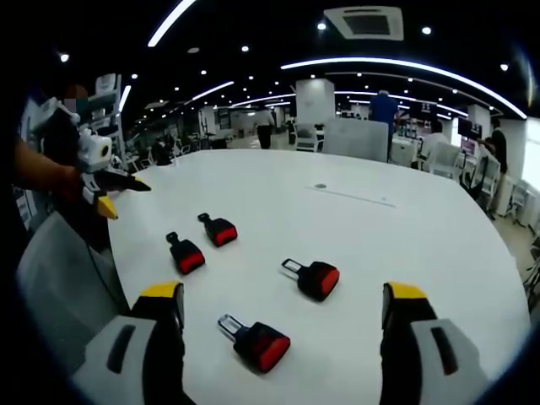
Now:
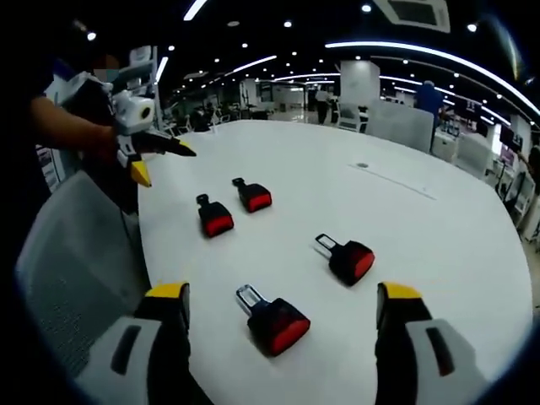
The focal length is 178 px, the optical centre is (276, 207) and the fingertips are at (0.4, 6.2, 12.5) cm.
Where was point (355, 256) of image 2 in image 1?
[320, 275]
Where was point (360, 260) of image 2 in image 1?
[325, 277]
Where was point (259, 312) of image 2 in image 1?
[242, 337]
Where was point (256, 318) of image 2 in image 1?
[240, 343]
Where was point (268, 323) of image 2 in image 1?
[252, 345]
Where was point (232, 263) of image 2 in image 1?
[209, 296]
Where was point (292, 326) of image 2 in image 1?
[274, 344]
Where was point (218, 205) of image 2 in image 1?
[187, 242]
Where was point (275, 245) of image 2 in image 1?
[246, 275]
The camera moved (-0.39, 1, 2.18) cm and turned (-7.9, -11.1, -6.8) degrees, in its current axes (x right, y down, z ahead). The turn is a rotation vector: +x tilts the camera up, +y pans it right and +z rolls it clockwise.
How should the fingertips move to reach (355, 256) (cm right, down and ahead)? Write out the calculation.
In image 1: (320, 275)
Lens distortion: small
Without the rotation = (320, 275) rotated by (7.9, 11.1, 6.8) degrees = (349, 258)
Shift in x = 349 − 355 = -6 px, too small to triangulate
Depth by eye ≈ 19.3 cm
Right of the camera ≈ 9.5 cm
Down from the camera ≈ 5.9 cm
Offset = (right, down, depth) − fingertips = (9.5, 5.9, 19.3) − (0.4, 6.2, 12.5) = (9.1, -0.3, 6.8) cm
Between the fingers? no
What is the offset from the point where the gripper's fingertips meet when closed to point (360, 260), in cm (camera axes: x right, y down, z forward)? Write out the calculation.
In image 1: (325, 277)
Lens distortion: too large to triangulate
Depth by eye ≈ 18.8 cm
Right of the camera ≈ 10.0 cm
Down from the camera ≈ 6.3 cm
Offset = (right, down, depth) − fingertips = (10.0, 6.3, 18.8) − (0.4, 6.2, 12.5) = (9.6, 0.1, 6.3) cm
Between the fingers? no
